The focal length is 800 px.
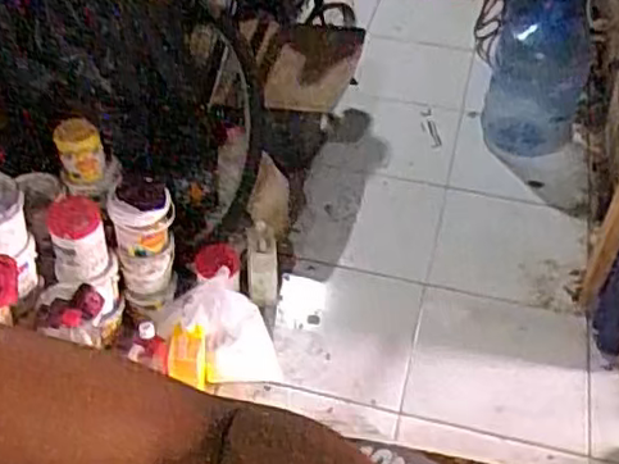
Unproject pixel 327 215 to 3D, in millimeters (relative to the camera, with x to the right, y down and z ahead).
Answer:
(53, -47, 2378)

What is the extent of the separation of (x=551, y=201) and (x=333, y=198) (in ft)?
2.18

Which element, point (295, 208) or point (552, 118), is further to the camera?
point (552, 118)

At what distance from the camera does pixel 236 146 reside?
7.051 feet

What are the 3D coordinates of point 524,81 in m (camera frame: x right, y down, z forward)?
(0.684, -0.479, 2.563)

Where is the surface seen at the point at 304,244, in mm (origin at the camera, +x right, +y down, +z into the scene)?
(-14, 34, 2231)

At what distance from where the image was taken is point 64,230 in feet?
5.63

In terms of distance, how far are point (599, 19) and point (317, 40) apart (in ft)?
2.65

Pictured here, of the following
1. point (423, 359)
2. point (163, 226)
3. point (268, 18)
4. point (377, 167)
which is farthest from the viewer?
point (377, 167)

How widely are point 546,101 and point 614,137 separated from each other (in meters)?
0.23

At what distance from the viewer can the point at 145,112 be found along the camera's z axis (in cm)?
212.5

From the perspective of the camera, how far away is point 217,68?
210.6cm

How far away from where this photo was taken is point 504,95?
2.64 m

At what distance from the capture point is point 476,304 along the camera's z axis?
210.1 centimetres

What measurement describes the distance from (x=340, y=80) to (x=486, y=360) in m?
0.90

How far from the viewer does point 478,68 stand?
277.4 cm

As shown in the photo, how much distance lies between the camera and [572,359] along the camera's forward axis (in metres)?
1.94

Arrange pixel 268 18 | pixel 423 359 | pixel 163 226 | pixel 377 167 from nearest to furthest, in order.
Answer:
pixel 163 226, pixel 423 359, pixel 268 18, pixel 377 167

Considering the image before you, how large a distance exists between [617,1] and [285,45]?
0.92 m

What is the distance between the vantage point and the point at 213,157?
7.122 feet

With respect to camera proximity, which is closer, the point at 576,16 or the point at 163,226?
the point at 163,226

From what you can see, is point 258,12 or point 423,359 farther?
point 258,12

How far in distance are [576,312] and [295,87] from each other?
1.02 metres
